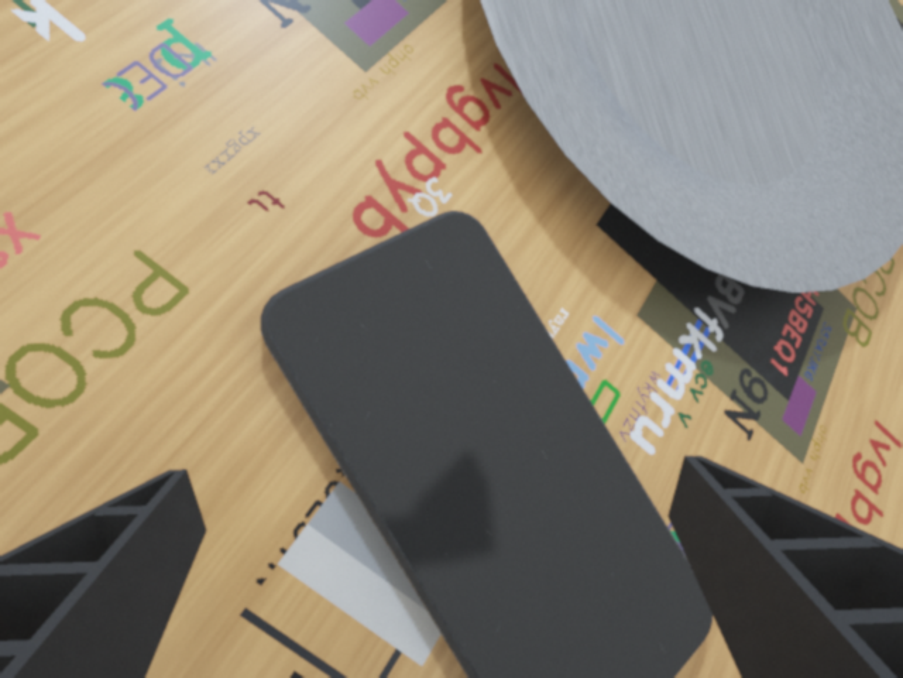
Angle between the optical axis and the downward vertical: 23 degrees
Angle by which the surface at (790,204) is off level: 18 degrees
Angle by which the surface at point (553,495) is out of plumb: 90 degrees
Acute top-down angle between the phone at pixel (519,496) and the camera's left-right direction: 57 degrees
